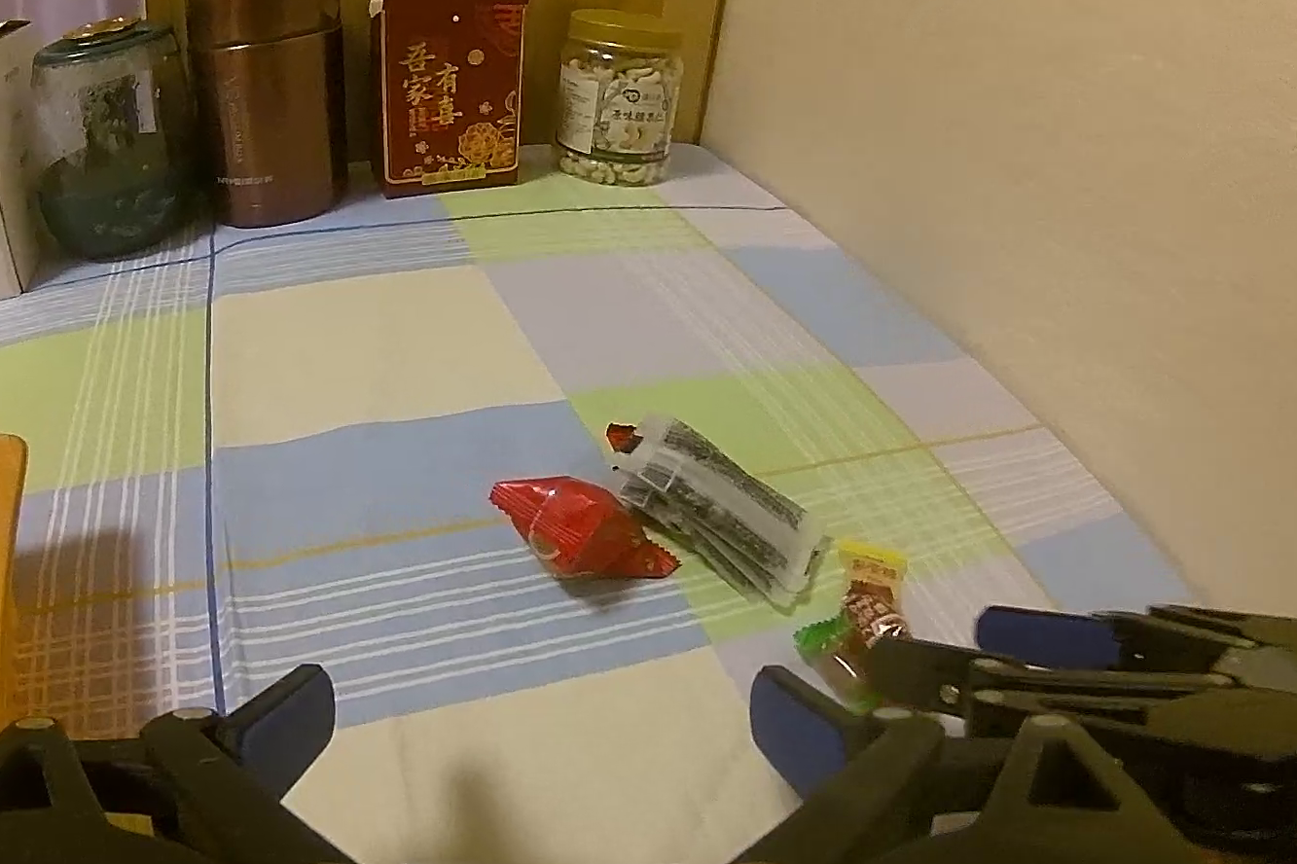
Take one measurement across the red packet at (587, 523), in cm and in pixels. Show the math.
Actual size ≈ 3.2 cm
Endpoints: (547, 564), (615, 497)
Size in pixels = √((615 − 547)² + (564 − 497)²) = 95 px
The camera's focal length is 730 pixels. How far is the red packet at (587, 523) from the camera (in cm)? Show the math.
Depth = focal length × actual size ÷ size in pixels = 730 × 3.2 ÷ 95 = 24.6 cm
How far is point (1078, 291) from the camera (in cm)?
33.4
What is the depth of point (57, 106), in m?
0.349
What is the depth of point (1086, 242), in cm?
31.9
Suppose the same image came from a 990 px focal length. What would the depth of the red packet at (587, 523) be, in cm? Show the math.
Depth = focal length × actual size ÷ size in pixels = 990 × 3.2 ÷ 95 = 33.3 cm
